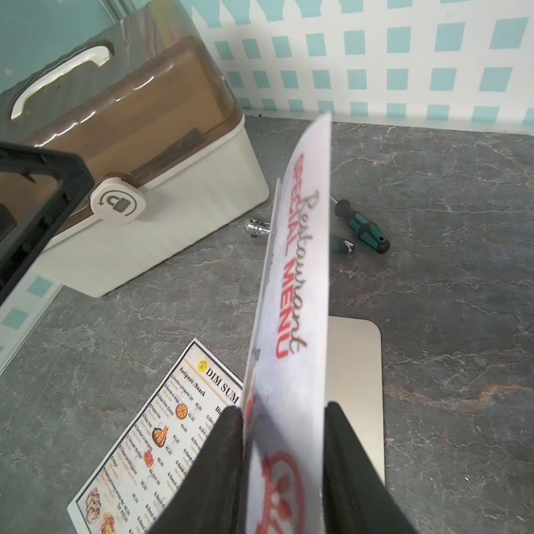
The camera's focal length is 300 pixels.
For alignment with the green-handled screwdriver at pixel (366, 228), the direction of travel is right.
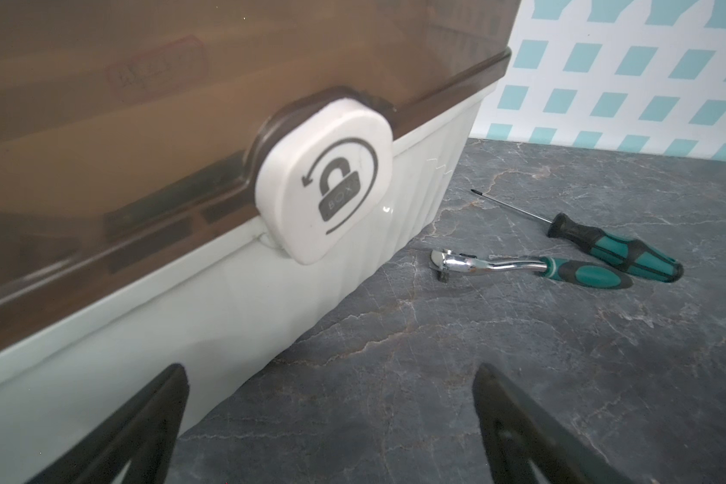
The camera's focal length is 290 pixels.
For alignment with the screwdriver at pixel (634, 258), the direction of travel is right.
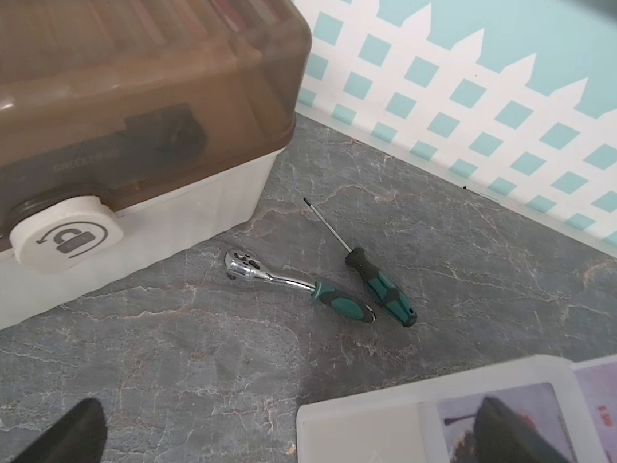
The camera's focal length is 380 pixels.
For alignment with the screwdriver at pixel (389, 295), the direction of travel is right.
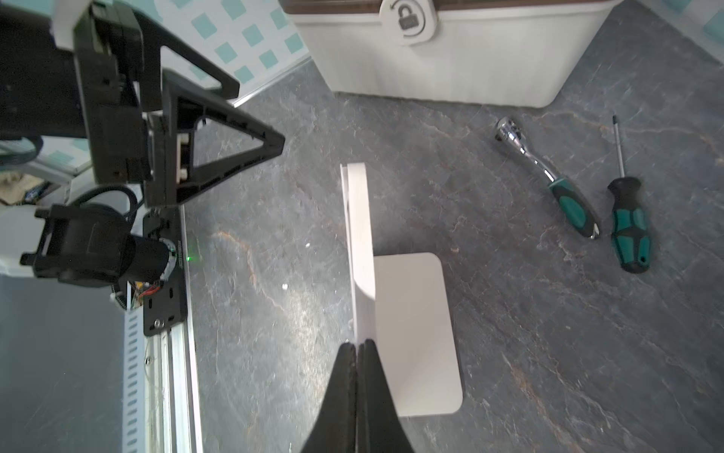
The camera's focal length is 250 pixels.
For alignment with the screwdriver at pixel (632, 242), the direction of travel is right.
